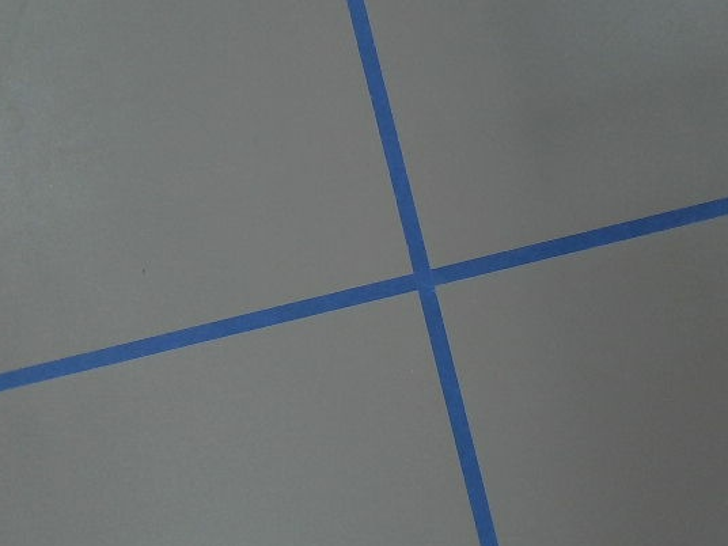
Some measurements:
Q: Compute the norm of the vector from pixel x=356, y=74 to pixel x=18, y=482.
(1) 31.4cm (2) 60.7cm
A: 1
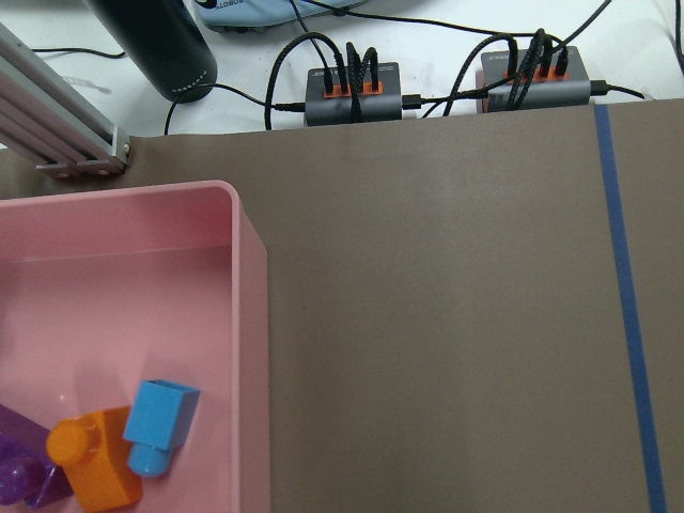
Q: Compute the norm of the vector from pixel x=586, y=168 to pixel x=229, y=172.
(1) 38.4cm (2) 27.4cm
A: 2
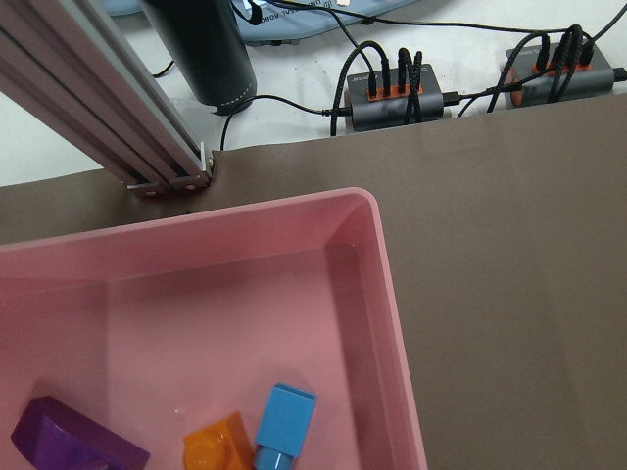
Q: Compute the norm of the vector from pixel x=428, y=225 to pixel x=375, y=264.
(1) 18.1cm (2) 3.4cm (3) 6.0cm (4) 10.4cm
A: 4
